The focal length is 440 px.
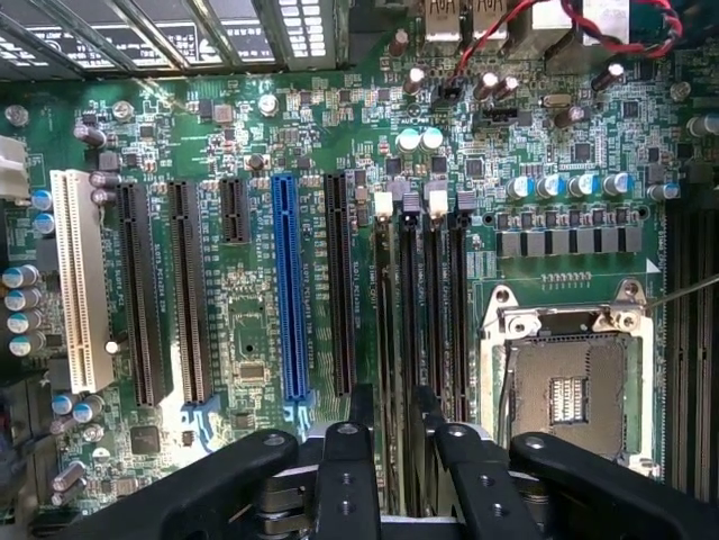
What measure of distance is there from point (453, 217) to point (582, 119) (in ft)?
0.226

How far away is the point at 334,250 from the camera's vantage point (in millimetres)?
181

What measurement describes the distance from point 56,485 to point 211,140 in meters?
0.153

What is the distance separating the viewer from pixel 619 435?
0.193m

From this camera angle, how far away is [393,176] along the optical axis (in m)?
0.183

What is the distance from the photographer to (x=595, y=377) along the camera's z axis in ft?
0.625

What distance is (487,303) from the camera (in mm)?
188

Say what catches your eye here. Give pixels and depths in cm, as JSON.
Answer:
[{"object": "ram", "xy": [388, 326], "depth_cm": 18.6}, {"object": "green motherboard", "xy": [257, 326], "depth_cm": 18.7}, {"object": "CPU socket", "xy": [567, 394], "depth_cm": 19.0}]

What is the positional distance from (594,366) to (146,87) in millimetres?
221

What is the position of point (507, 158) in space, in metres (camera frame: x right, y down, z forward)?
(0.062, -0.049, 0.184)

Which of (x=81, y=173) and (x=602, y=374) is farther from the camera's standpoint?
(x=602, y=374)

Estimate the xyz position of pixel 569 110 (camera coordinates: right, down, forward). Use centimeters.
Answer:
(8.3, -6.5, 17.3)

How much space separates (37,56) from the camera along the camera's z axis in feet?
0.515

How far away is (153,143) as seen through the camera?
0.590ft

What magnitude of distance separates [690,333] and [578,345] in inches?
2.03

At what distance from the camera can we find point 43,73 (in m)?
0.170

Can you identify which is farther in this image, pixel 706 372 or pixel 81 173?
pixel 706 372
